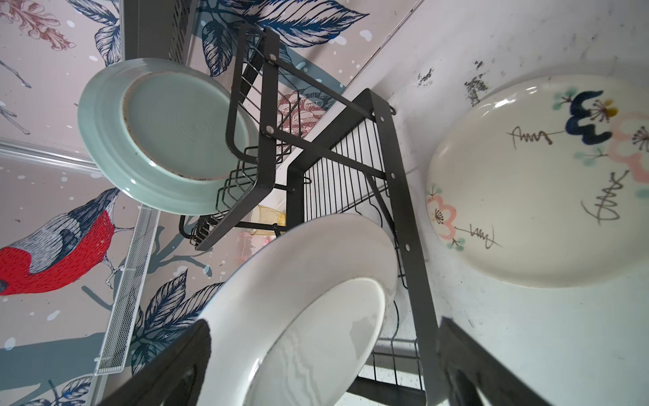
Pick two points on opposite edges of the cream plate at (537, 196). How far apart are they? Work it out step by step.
Real span ~ 19.3 cm
Edges: (537, 79), (537, 286)
Apparent span = 286 - 79 = 207 px
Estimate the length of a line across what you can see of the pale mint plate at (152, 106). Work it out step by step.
Real span ~ 16.6 cm
Edges: (131, 196), (185, 66)
Apparent span = sqrt((185 - 131)**2 + (196 - 66)**2) = 141 px
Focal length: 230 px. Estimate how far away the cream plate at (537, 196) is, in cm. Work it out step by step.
Depth = focal length * real span / apparent span = 230 * 19.3 / 207 = 21.4 cm
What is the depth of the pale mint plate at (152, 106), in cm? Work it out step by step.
Depth = focal length * real span / apparent span = 230 * 16.6 / 141 = 27.1 cm
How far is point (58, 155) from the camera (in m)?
0.680
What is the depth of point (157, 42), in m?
0.313
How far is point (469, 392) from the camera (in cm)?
7.4
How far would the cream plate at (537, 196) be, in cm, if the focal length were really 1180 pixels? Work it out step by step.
Depth = focal length * real span / apparent span = 1180 * 19.3 / 207 = 110.0 cm
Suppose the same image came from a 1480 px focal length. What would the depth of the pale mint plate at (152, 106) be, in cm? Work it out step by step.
Depth = focal length * real span / apparent span = 1480 * 16.6 / 141 = 174.2 cm
